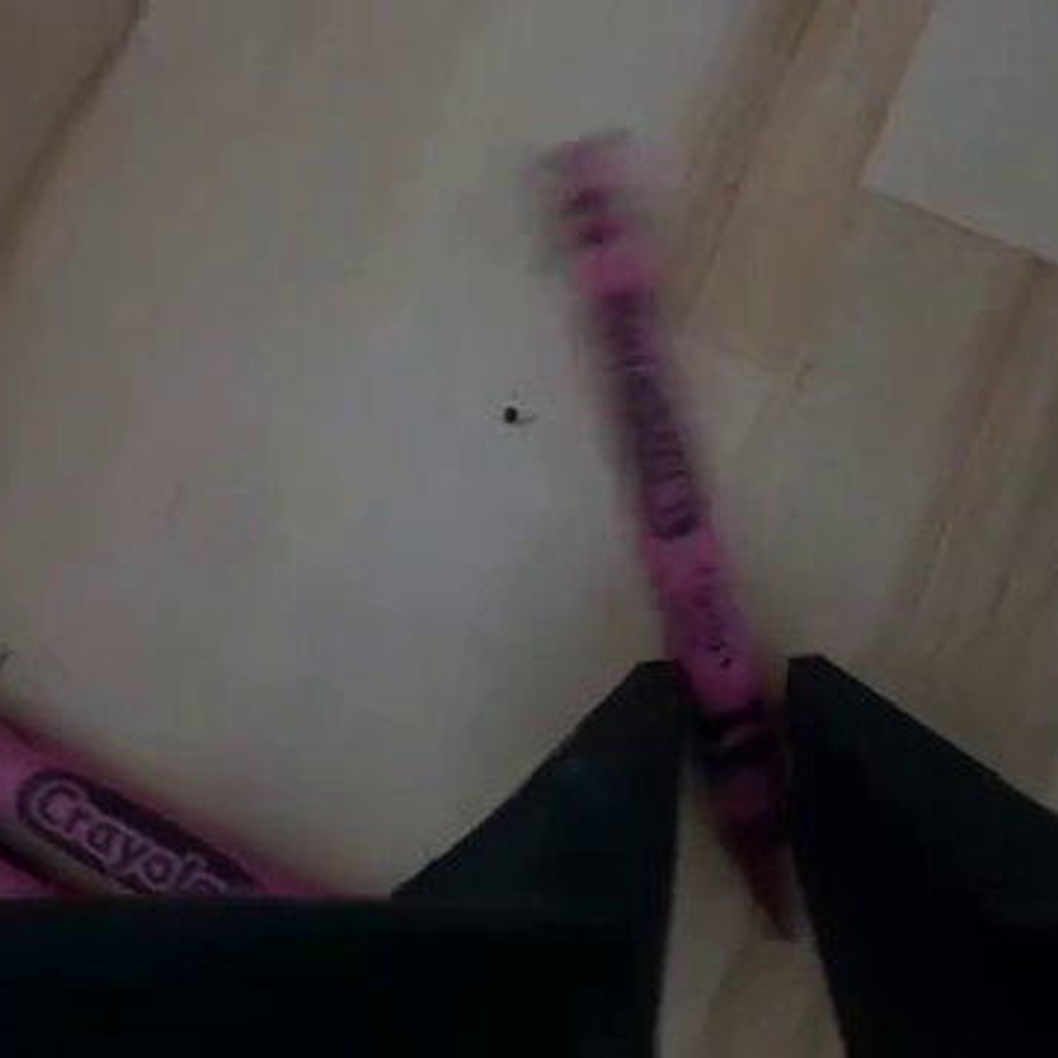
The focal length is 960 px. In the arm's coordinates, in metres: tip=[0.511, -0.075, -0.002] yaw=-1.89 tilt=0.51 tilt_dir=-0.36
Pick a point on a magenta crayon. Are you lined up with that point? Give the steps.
Magenta crayon: at (642, 442)
Where the gripper would land: (730, 696)
Gap right in the picture ≈ -0.010 m
Gap up in the picture ≈ 0.027 m
Picture right, in the arm's axes = (cos(yaw), sin(yaw)) = (cos(-1.89), sin(-1.89)) = (-0.314, -0.949)
Picture up, in the arm's axes = (-sin(yaw), cos(yaw)) = (0.949, -0.314)
Move = gap right · picture right + gap up · picture up = -0.010 · (-0.314, -0.949) + 0.027 · (0.949, -0.314) = (0.029, 0.001) m
Goal = tip + move = (0.511, -0.075) + (0.029, 0.001) = (0.540, -0.074) m
Length of the move = √(0.029² + 0.001²) = 0.029 m
Lined up (within 0.02 m)? 0.029 ≥ 0.02, so no
